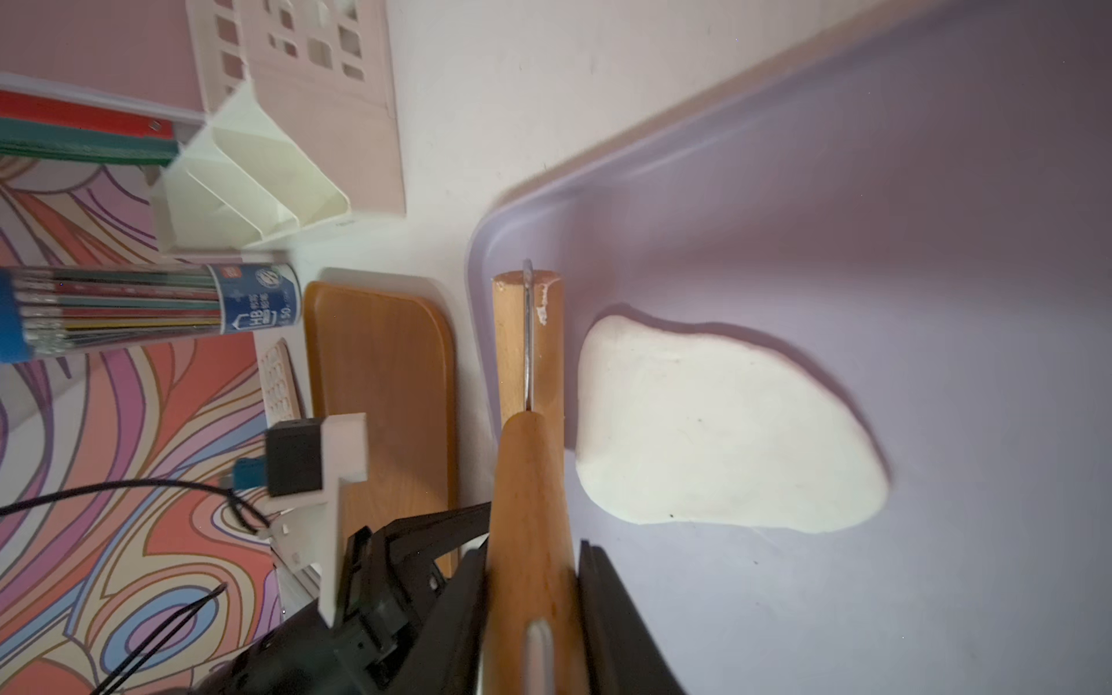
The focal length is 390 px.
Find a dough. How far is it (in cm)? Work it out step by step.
Position in the image: (721, 433)
Endpoints: (728, 524), (738, 340)
Size in pixels = sqrt((738 - 728)^2 + (524 - 340)^2) = 184 px
Actual size ≈ 7.8 cm
Distance = focal length * actual size / size in pixels = 390 * 7.8 / 184 = 16.5 cm
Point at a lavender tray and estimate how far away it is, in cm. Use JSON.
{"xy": [902, 241], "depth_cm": 12.8}
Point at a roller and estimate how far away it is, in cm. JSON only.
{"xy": [511, 361], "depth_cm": 15.8}
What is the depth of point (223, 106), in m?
0.23
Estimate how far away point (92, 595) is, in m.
0.49
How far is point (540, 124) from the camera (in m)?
0.20
